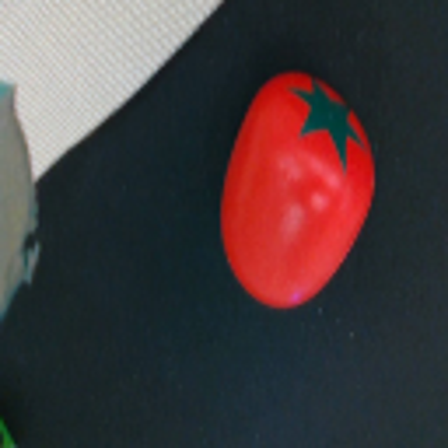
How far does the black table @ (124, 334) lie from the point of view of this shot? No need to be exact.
0.19 m.
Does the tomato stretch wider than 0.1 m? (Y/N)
N.
